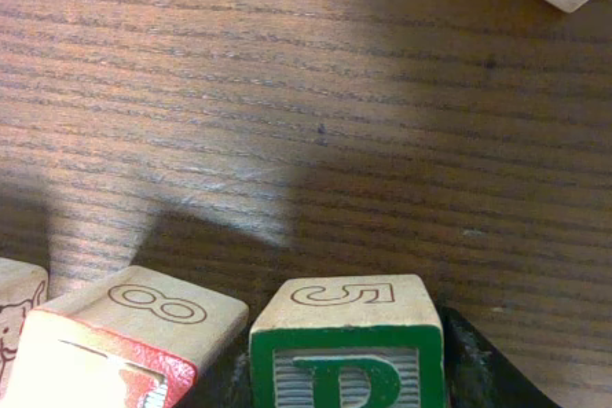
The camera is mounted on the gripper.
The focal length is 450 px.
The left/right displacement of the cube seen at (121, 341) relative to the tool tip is 3.5 centimetres to the left.
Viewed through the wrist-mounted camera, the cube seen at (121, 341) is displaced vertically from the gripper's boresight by 2.0 centimetres up.
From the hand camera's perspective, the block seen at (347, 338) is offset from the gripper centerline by 2.1 centimetres up.
